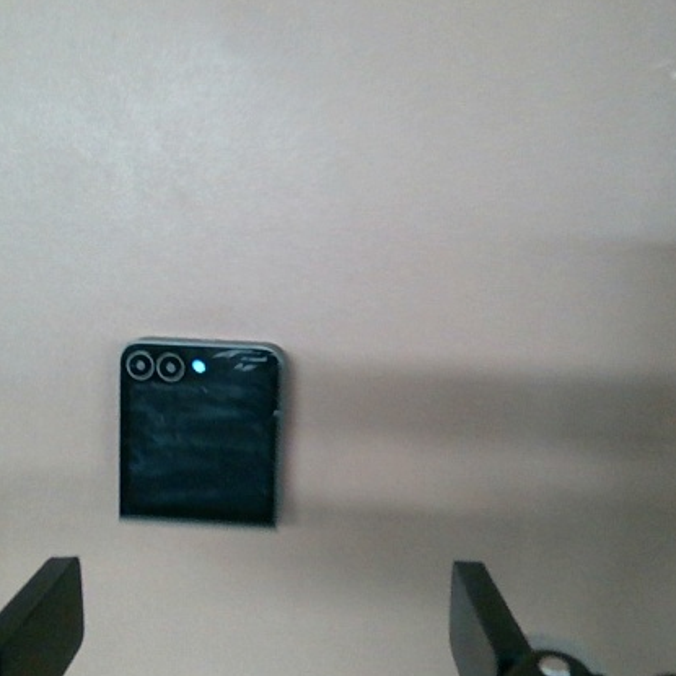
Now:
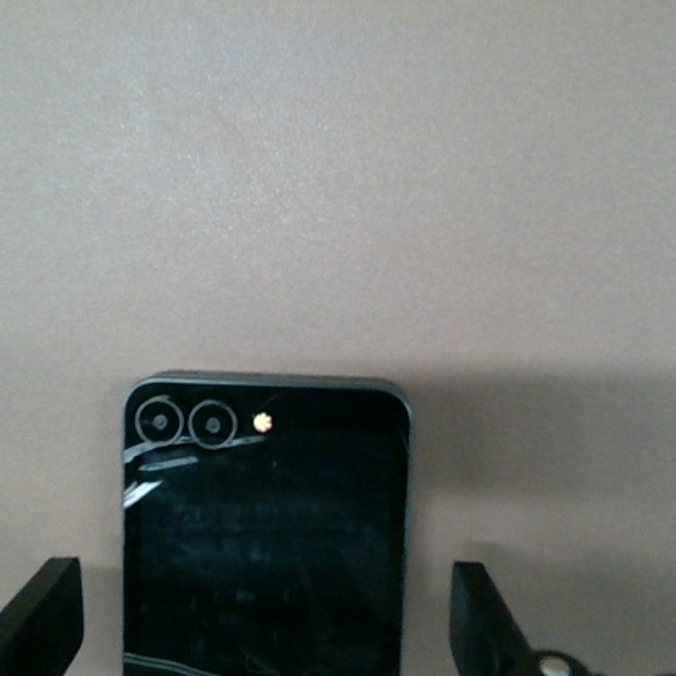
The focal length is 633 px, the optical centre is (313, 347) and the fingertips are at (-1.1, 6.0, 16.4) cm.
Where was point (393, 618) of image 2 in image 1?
[272, 478]
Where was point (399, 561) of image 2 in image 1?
[273, 443]
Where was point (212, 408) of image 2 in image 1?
[170, 358]
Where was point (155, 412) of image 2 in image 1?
[138, 360]
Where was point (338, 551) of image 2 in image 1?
[239, 441]
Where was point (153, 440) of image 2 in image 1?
[137, 376]
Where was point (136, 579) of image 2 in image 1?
[127, 456]
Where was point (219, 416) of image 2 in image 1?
[174, 362]
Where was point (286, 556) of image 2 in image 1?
[211, 442]
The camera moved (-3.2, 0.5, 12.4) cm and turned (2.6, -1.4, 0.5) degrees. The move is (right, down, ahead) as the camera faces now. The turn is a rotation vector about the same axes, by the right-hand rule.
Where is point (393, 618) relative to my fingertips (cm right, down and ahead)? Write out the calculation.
Match in image 1: (272, 478)
Lens distortion: small
Corrected for the turn = (272, 478) rotated by (-2.6, 1.4, -0.5) degrees = (288, 508)
Shift in y = 508 - 618 = -110 px
Pixels from centre = 508 - 347 = 161 px
Depth = (focal length * move down - pixels from centre * move ahead) / shift = (633 * 0.5 - 161 * 12.4) / (-110) = (316.5 - 1996.4) / (-110) = -1679.9 / (-110) = 15.3 cm
Right of the camera = (x - centre x) * depth / focal length = (393 - 313) * 15.3 / 633 = 1.9 cm
Down from the camera = (y - centre y) * depth / focal length = (618 - 347) * 15.3 / 633 = 6.6 cm
From the fingertips = (right, down, depth) - fingertips = (1.9, 6.6, 15.3) - (-1.1, 6.0, 16.4) = (3.0, 0.6, -1.1) cm
Between the fingers? maybe
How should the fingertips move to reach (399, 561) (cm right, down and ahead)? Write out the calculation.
Match in image 1: (273, 443)
Lens distortion: small
Corrected for the turn = (273, 443) rotated by (-2.6, 1.4, -0.5) degrees = (289, 473)
Shift in x = 289 - 399 = -110 px
Pixels from centre = 289 - 313 = -24 px
Depth = (focal length * move right - pixels from centre * move ahead) / shift = (633 * (-3.2) - (-24) * 12.4) / (-110) = (-2025.6 - (-297.6)) / (-110) = -1728 / (-110) = 15.7 cm
Right of the camera = (x - centre x) * depth / focal length = (399 - 313) * 15.7 / 633 = 2.1 cm
Down from the camera = (y - centre y) * depth / focal length = (561 - 347) * 15.7 / 633 = 5.3 cm
From the fingertips = (right, down, depth) - fingertips = (2.1, 5.3, 15.7) - (-1.1, 6.0, 16.4) = (3.2, -0.7, -0.7) cm
Between the fingers? maybe
